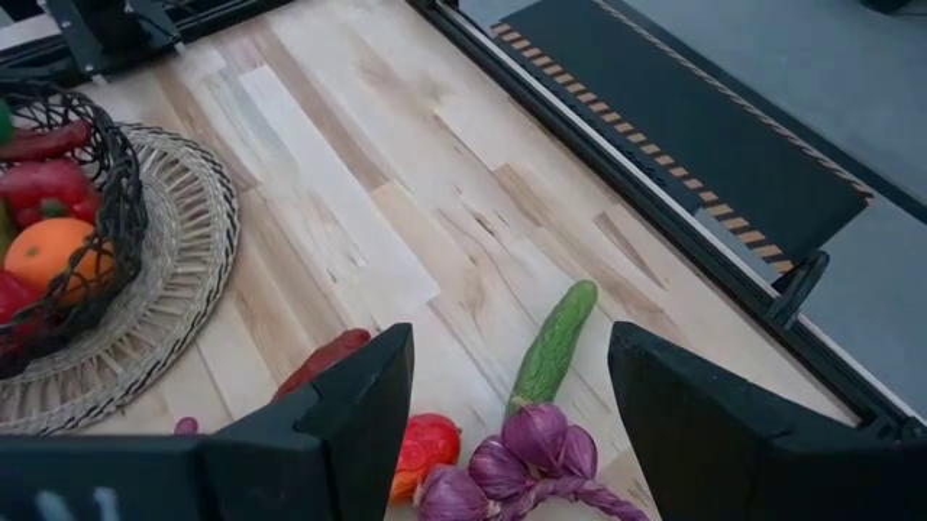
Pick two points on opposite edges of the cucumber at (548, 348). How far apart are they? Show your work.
Actual span ≈ 3.5 cm
Edges: (533, 342), (571, 357)
Span in the image = √((571 - 533)² + (357 - 342)²) = 41 px
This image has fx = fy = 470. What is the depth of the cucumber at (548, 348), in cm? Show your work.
Distance = focal length × actual span / span in the image = 470 × 3.5 / 41 = 40.1 cm
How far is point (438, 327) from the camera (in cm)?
45.5
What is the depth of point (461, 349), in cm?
44.4
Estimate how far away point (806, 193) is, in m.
1.492
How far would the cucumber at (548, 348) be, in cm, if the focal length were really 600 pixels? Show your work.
Distance = focal length × actual span / span in the image = 600 × 3.5 / 41 = 51.2 cm
